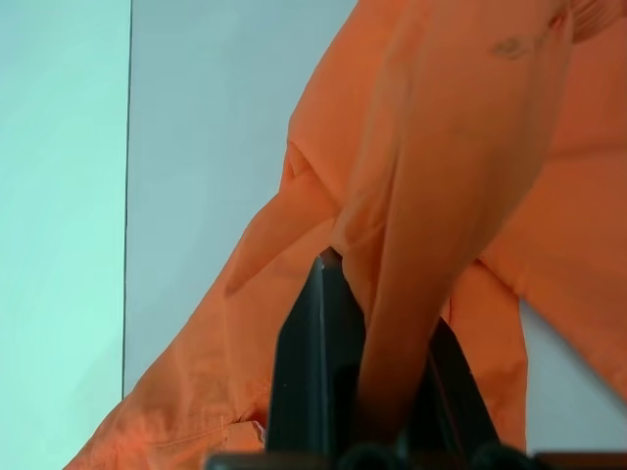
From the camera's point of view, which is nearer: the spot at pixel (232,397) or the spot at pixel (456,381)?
The spot at pixel (456,381)

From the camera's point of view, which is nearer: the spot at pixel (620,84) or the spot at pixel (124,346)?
The spot at pixel (620,84)

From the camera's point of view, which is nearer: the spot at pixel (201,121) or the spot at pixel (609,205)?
The spot at pixel (609,205)

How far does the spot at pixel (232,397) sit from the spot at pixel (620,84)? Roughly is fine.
7 inches

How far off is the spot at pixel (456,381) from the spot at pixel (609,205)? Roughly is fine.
5 inches

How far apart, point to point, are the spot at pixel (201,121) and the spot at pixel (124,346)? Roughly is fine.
6 inches

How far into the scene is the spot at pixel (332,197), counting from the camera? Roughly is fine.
5 inches

